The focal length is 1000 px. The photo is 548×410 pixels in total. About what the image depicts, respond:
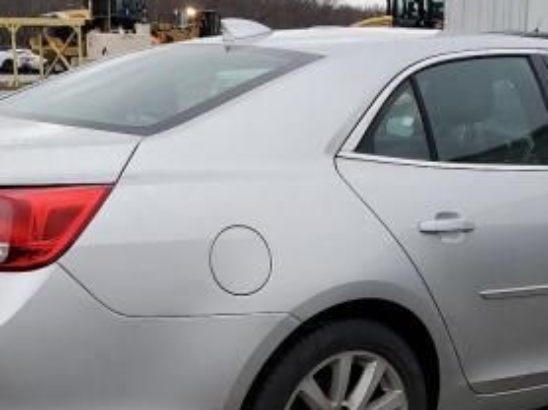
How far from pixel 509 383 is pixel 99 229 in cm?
159

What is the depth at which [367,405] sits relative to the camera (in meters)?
2.91

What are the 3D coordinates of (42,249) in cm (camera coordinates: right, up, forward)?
(-54, -11, 240)

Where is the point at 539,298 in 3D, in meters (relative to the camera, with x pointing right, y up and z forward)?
(0.89, -0.31, 3.31)

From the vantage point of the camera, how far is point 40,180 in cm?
245

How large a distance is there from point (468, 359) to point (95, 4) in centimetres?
3555

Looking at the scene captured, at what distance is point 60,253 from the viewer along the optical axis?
2.40m

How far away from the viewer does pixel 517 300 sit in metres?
3.24

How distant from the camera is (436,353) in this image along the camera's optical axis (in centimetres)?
307

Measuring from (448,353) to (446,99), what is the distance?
0.83 meters

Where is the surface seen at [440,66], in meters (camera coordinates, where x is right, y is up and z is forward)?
(0.55, 0.46, 3.34)

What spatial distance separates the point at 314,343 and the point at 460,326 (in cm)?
60

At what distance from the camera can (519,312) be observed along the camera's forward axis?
3261 millimetres

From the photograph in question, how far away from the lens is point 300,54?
325 centimetres

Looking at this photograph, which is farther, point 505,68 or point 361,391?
point 505,68

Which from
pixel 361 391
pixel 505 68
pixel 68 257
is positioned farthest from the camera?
pixel 505 68

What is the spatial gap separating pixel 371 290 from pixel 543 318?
84 centimetres

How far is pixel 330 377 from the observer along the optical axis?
2.83 metres

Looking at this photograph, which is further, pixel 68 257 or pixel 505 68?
pixel 505 68

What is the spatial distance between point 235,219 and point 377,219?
18.9 inches

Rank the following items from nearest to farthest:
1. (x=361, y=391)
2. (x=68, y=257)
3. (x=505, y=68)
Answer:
(x=68, y=257) < (x=361, y=391) < (x=505, y=68)

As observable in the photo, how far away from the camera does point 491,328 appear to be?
3.19m

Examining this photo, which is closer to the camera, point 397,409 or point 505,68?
point 397,409
